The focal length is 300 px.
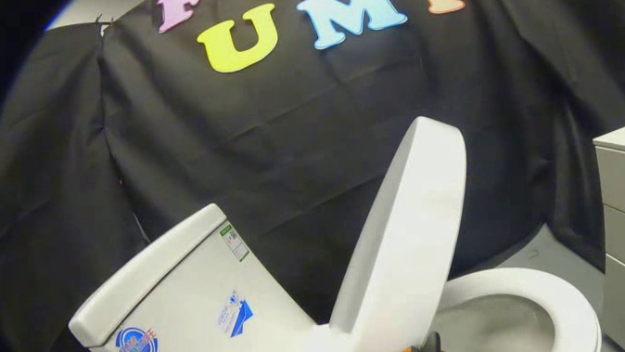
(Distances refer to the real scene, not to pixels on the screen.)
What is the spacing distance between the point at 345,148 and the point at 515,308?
2.746ft

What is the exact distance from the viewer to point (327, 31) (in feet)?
3.416

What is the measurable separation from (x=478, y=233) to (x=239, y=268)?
1003mm

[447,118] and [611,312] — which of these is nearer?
[611,312]

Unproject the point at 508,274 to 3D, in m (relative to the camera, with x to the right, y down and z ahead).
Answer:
(0.316, 0.187, 0.390)

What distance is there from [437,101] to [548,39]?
1.791ft

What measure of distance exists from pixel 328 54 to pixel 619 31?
1.033 m

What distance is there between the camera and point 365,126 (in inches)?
41.84

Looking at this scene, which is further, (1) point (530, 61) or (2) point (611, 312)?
(1) point (530, 61)

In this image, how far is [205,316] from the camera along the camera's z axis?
35.3cm

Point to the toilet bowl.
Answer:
[560, 332]

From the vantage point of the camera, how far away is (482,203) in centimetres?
105.4

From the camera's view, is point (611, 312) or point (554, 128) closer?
point (611, 312)

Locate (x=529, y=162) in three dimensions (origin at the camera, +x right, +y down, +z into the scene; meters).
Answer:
(0.893, -0.093, 1.015)

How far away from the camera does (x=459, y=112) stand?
3.371ft

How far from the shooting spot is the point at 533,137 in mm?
977

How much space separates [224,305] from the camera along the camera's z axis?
1.298 feet

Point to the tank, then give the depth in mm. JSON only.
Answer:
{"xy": [197, 306], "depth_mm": 357}

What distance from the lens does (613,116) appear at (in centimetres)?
61.0
